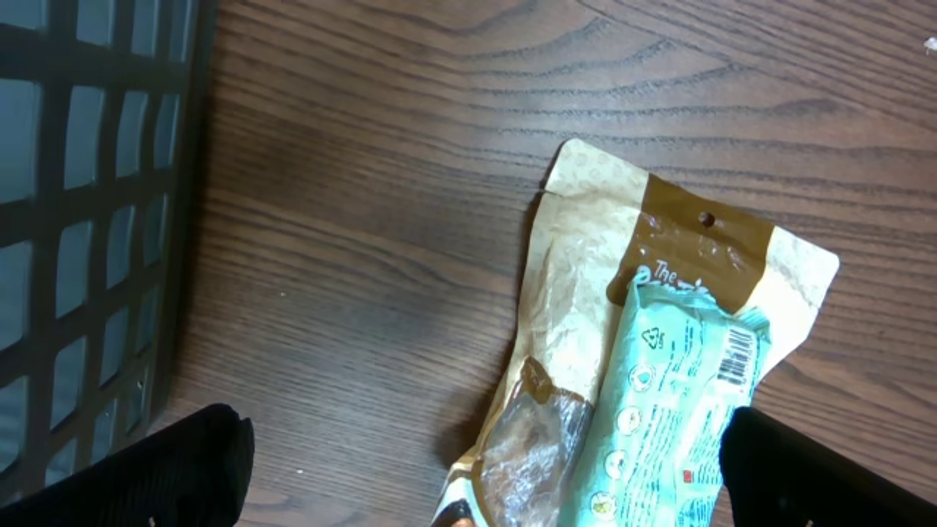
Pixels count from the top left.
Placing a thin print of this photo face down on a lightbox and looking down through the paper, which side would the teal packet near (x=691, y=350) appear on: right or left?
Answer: left
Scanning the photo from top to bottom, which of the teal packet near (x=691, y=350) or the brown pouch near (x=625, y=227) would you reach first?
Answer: the brown pouch
